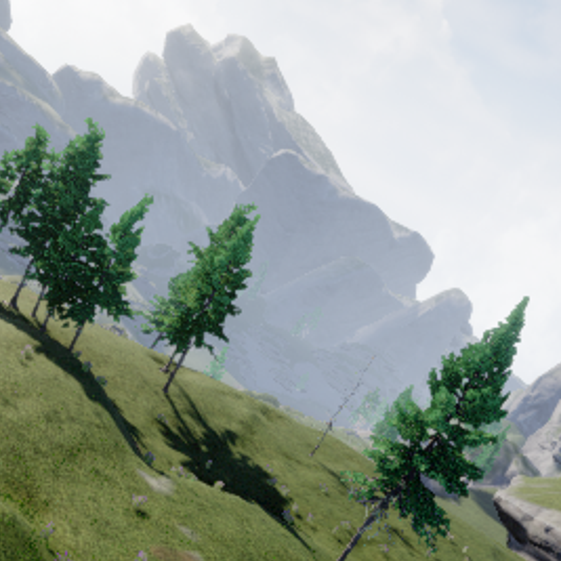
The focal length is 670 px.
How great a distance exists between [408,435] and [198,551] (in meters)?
10.7

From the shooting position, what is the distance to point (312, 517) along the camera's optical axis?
3945 cm

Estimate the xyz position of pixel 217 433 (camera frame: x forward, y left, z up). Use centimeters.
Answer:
(4433, 451, -1021)

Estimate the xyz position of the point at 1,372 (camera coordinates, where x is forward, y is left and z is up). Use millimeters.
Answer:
(29696, 13211, -4370)

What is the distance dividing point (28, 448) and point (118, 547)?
6.06 metres

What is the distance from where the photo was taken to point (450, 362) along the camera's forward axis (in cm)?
3258

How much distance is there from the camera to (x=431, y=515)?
30020mm

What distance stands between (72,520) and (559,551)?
150 ft

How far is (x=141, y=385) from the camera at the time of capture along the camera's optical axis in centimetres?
4438

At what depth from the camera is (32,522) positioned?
855 inches

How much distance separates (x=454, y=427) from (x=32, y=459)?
60.9 ft

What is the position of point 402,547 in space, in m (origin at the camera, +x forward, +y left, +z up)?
(43.14, -7.02, -16.49)

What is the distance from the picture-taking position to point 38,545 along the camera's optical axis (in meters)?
20.2

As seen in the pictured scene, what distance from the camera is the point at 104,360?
44.8m

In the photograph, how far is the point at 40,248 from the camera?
42023mm

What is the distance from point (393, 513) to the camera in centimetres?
4729
